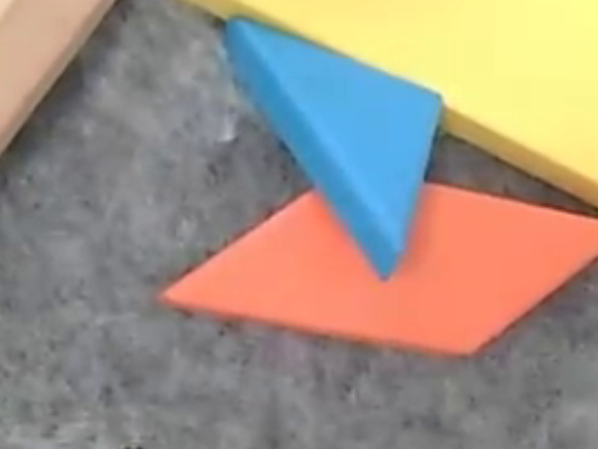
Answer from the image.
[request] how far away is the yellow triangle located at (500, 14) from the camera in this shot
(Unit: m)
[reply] Around 0.166 m
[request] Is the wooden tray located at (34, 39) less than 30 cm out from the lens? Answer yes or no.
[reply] Yes
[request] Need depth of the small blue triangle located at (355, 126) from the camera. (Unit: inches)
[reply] Around 5.9 in
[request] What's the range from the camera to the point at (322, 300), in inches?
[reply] Around 6.0 in
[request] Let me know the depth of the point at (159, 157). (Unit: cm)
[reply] Around 15.5 cm
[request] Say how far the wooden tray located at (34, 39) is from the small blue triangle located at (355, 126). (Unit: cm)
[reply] Around 4.8 cm
